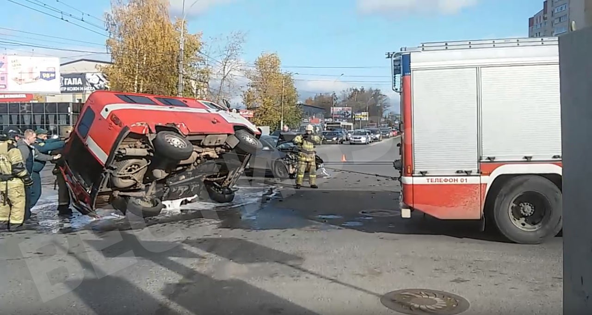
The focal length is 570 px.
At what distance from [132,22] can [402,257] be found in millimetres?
35277

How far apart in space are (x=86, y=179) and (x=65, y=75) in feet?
211

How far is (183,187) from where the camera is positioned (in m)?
10.8

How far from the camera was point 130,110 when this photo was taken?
8.92m

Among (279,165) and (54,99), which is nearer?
(279,165)

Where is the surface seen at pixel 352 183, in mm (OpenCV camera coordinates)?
(1634, 753, 16344)

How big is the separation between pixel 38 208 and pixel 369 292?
8.72 m

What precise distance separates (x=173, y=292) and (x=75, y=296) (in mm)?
1016

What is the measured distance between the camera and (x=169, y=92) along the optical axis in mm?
36906

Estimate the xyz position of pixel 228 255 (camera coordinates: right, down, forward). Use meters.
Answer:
(-0.90, 1.29, 7.50)

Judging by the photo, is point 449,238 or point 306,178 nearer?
point 449,238

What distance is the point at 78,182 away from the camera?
9.52 meters

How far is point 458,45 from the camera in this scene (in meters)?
7.80

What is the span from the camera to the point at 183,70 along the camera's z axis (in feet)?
118

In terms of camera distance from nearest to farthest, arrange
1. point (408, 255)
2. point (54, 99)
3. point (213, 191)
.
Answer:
point (408, 255) → point (213, 191) → point (54, 99)

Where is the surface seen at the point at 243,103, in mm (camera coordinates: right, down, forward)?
(-5275, -5510, 57469)

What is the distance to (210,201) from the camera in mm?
12586

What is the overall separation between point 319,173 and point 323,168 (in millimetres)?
218

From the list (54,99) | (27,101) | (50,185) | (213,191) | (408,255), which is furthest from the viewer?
(54,99)

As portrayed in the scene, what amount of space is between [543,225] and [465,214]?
3.37ft

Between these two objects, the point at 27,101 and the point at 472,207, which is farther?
the point at 27,101

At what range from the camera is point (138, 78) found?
121 feet

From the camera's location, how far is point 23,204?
9711 millimetres
